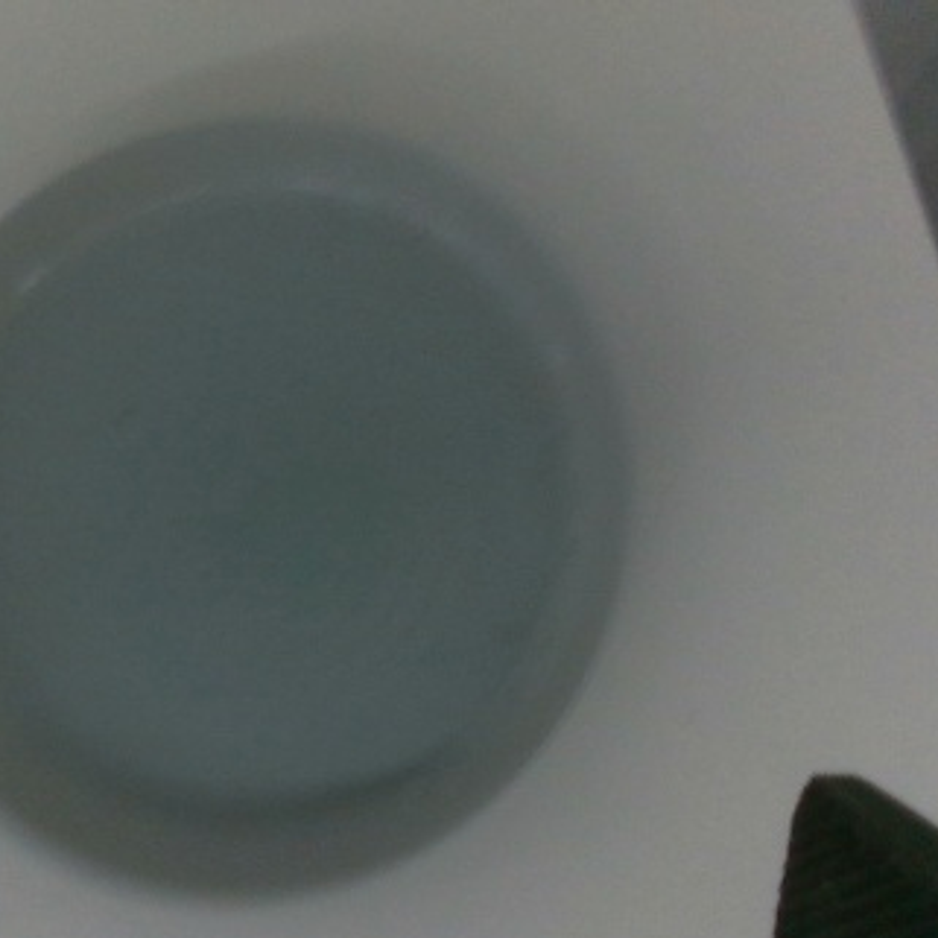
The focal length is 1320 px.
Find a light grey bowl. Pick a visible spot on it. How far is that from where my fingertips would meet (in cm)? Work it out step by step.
Where the fingertips would meet: at (366, 889), depth: about 11.9 cm
Light grey bowl: at (249, 471), depth: about 32.6 cm
Ahead = object depth - fingertip depth = 32.6 - 11.9 = 20.7 cm
Right of the fingertips: about -1.6 cm
Down from the fingertips: about -4.7 cm
Total distance = sqrt(ahead^2 + right^2 + down^2) = sqrt(20.7^2 + (-1.6)^2 + (-4.7)^2) = 21.3 cm
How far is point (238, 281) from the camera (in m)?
0.331
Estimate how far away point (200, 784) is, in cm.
31.9
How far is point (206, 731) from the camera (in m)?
0.319
